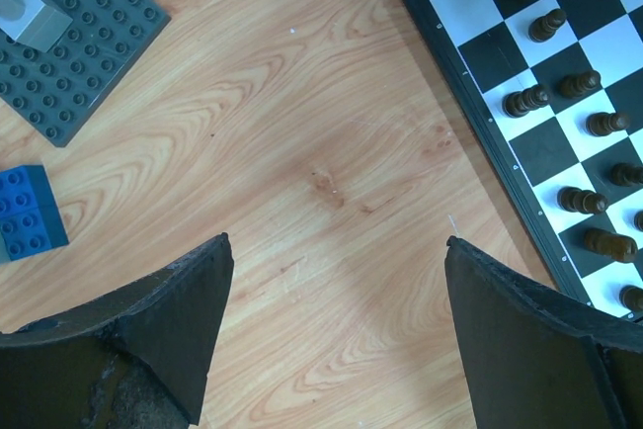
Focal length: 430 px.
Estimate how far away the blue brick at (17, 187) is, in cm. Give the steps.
Real span ≈ 3.1 cm
Edges: (12, 169), (25, 211)
Span in the image = √((25 - 12)² + (211 - 169)²) = 44 px
Distance from the camera = focal length × real span / span in the image = 430 × 3.1 / 44 = 30.3 cm
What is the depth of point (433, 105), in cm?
30.6
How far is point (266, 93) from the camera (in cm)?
31.1
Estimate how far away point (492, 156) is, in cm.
28.5
